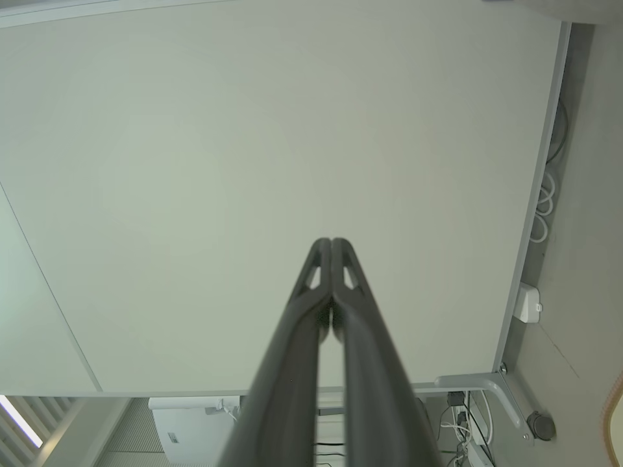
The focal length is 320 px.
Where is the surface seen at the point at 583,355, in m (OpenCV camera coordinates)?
(0.571, 0.258, 0.611)

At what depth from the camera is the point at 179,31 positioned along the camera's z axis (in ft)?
1.824

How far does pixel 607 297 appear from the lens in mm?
546

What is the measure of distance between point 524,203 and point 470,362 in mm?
486

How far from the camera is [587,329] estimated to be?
0.600 metres

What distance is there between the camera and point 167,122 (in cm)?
62.4

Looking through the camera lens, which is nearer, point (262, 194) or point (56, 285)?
point (262, 194)

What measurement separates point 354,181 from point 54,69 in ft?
1.954

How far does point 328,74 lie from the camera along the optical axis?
0.574 m

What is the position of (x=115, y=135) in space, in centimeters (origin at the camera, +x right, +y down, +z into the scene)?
(-38.4, -19.2, 64.0)

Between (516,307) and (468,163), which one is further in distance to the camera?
(516,307)

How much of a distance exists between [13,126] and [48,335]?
1.851 ft

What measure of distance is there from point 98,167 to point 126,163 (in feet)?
0.196

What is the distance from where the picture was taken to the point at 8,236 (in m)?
0.749

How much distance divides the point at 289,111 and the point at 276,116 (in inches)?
1.11

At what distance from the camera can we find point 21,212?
2.354 feet

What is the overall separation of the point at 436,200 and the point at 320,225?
0.848ft

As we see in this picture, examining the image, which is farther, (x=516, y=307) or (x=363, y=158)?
(x=516, y=307)

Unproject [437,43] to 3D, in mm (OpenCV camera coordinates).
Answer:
(224, -340, 541)

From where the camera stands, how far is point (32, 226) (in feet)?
2.401

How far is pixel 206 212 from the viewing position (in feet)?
2.310
